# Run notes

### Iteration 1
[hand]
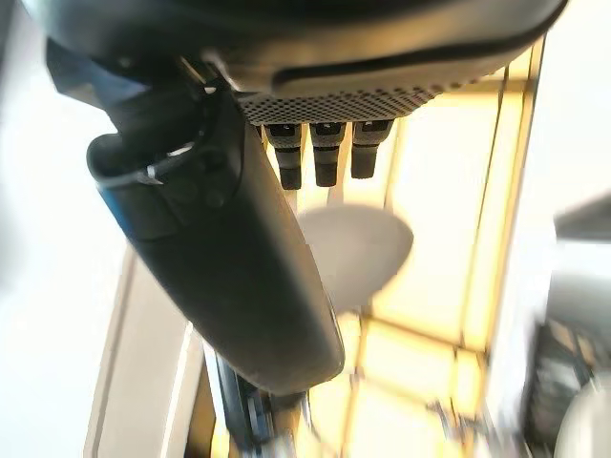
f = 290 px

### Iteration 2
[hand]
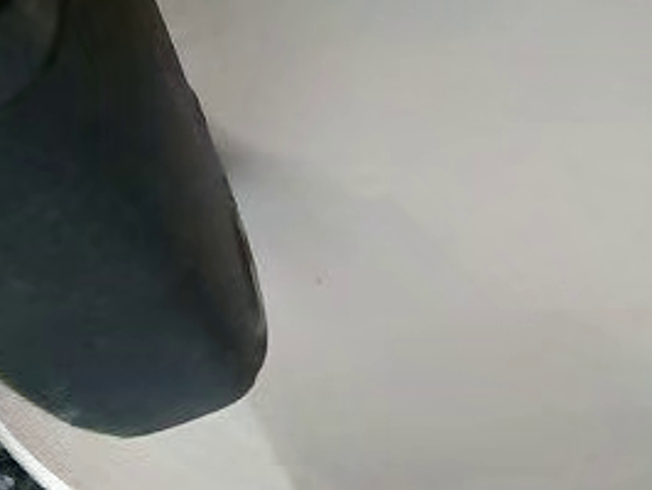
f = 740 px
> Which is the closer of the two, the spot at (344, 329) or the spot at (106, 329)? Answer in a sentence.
Between the spot at (344, 329) and the spot at (106, 329), the one more in the foreground is the spot at (106, 329).
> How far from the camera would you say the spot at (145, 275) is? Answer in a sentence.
The distance from the camera to the spot at (145, 275) comes out to 2.8 inches.
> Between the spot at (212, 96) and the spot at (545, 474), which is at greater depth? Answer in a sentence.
Comparing how far the spot at (212, 96) and the spot at (545, 474) are from the camera, the farther is the spot at (545, 474).
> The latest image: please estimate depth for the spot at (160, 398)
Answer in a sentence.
The distance from the camera to the spot at (160, 398) comes out to 3.4 inches.
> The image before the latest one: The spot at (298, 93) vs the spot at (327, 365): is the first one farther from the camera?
no
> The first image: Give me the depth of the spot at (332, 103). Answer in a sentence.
The spot at (332, 103) appears at a camera distance of 2.8 inches.
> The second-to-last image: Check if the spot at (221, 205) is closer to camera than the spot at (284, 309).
yes
